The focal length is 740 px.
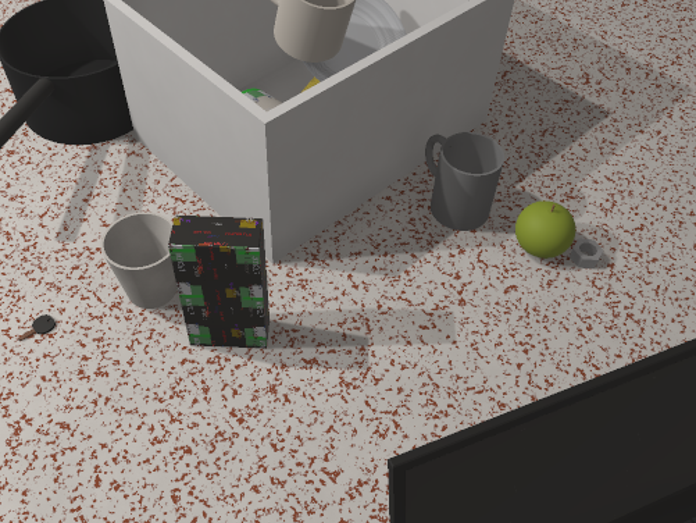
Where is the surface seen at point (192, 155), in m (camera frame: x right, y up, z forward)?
(-0.191, 0.131, 0.895)

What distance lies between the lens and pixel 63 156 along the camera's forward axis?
0.99 m

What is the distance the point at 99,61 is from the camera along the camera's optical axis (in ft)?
3.66

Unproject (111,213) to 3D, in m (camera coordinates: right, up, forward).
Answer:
(-0.301, 0.061, 0.926)

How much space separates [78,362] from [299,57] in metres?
0.45

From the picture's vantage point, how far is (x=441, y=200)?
913 mm

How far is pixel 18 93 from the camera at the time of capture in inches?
37.81

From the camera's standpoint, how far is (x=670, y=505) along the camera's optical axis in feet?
2.34

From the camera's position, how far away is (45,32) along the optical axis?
1.05 metres

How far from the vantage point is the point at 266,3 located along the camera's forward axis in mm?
1020

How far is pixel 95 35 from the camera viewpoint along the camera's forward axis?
3.562ft

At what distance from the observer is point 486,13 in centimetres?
88.8

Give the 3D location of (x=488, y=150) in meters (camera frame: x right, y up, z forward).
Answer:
(0.172, 0.137, 0.911)
